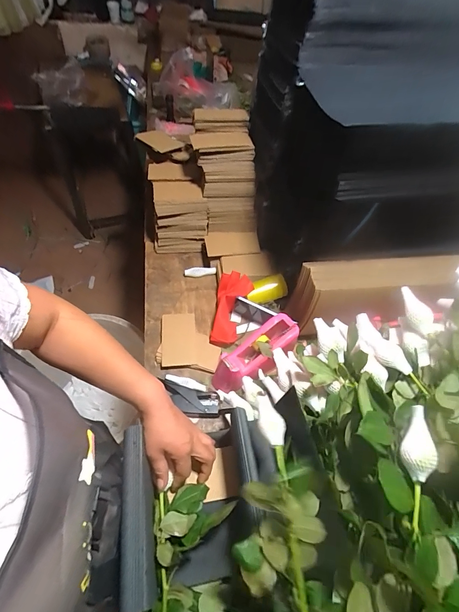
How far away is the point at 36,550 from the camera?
0.215 meters

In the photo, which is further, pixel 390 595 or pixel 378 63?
pixel 378 63

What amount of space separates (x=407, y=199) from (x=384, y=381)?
1.096ft

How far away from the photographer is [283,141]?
701mm

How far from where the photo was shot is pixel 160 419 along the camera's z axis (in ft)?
1.597

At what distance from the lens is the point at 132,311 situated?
196.6 centimetres

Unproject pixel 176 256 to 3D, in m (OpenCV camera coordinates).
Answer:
(-0.153, -0.145, 0.927)

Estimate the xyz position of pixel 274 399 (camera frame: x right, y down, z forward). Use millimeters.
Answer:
(75, 156, 532)

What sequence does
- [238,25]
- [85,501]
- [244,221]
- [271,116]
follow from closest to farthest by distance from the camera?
[85,501]
[271,116]
[244,221]
[238,25]

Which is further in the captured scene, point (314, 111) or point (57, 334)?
point (314, 111)

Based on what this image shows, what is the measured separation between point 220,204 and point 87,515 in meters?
0.755

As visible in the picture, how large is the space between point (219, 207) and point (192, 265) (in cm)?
18.1

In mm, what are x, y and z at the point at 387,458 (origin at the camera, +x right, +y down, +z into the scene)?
(182, 175, 367)

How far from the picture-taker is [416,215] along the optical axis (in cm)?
61.8

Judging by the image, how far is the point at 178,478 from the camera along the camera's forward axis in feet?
1.676

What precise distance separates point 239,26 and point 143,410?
2.255m

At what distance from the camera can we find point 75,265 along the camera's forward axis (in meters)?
2.127

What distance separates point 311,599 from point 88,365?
393 mm

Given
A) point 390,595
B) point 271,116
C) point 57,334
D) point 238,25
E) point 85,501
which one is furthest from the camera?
point 238,25

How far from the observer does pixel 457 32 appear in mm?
565

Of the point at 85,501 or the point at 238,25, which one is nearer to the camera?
the point at 85,501

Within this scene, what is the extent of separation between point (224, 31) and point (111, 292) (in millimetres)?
1832

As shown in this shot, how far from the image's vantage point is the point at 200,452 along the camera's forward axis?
1.714 ft
